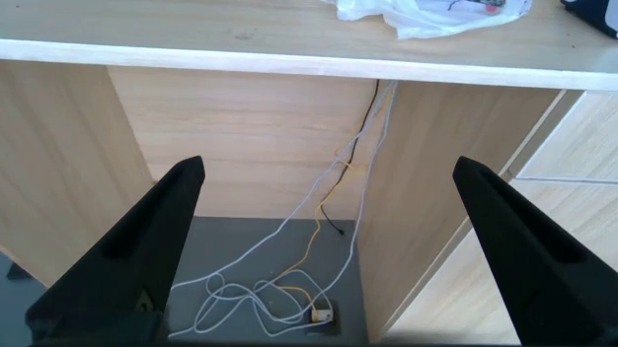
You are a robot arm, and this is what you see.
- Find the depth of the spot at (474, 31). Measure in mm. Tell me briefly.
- The range from the camera to the spot at (474, 31) is 360 millimeters.
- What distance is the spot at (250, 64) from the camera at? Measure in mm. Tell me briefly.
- The spot at (250, 64) appears at a camera distance of 301 millimeters.
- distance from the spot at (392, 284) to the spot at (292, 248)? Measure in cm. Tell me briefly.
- Between the spot at (392, 284) and the spot at (292, 248), the distance is 48.4 centimeters.
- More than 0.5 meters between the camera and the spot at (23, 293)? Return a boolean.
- true
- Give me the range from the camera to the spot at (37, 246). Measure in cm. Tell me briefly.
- From the lens, the spot at (37, 246) is about 67.2 centimeters away.
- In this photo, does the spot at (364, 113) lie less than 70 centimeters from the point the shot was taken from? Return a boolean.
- false
